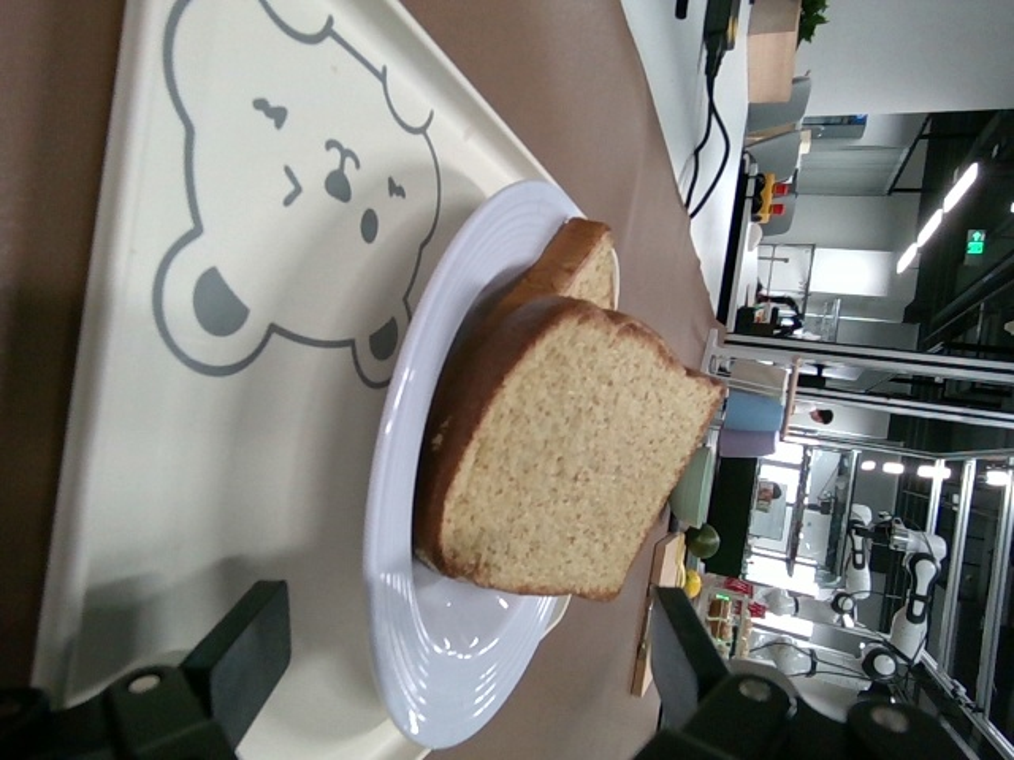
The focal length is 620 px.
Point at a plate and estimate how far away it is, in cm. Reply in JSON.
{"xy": [455, 642], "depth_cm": 24.5}
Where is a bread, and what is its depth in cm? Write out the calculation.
Position in the image: (558, 444)
Edge pixels: (479, 585), (622, 315)
Apparent size = √((622 - 479)² + (585 - 315)²) = 306 px
Physical size ≈ 10.7 cm
Distance from the camera = focal length · physical size / apparent size = 620 · 10.7 / 306 = 21.7 cm
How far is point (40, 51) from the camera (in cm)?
10.8
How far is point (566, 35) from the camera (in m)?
0.330
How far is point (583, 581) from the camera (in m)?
0.262
